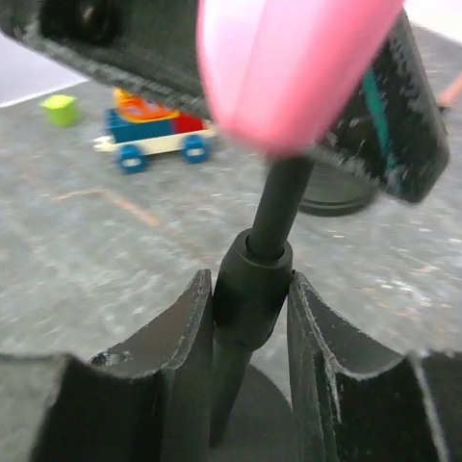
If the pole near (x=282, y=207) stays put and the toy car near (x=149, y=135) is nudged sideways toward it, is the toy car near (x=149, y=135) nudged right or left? right
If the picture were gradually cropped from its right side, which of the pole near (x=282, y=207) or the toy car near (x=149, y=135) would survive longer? the toy car
